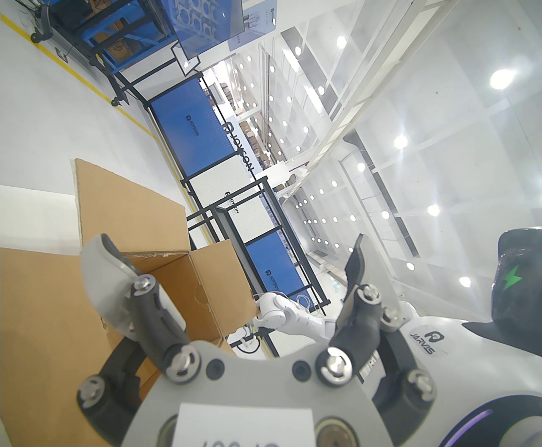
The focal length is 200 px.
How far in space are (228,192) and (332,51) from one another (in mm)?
4212

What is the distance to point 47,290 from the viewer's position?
159 mm

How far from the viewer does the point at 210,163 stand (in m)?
3.25

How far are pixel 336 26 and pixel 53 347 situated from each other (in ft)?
19.48

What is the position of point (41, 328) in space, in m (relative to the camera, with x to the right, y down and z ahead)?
(-0.164, 0.076, 0.139)

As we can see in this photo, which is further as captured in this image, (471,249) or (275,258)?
(471,249)

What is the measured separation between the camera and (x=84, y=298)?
19.7 centimetres

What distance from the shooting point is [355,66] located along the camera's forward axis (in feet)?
14.14

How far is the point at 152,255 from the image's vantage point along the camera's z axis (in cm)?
35.8

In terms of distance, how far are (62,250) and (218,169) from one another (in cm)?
308.4

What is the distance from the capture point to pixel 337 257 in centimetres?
701.8

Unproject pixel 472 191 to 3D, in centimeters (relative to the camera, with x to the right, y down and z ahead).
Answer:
(434.3, -73.4, 384.8)

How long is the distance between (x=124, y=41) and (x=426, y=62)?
16.510 ft

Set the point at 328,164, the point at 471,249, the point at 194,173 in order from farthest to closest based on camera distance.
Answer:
the point at 328,164
the point at 471,249
the point at 194,173

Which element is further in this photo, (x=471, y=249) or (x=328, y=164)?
(x=328, y=164)

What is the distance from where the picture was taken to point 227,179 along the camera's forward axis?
3.27 m

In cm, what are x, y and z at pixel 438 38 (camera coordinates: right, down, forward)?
(316.3, -331.2, 313.5)

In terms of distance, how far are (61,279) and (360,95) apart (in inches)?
226.40

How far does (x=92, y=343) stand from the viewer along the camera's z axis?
0.598 ft

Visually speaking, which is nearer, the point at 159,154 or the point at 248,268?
the point at 248,268

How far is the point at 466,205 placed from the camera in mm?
4047

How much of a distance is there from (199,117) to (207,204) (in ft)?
4.62

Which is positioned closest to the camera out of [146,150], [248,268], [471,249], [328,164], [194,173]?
[248,268]
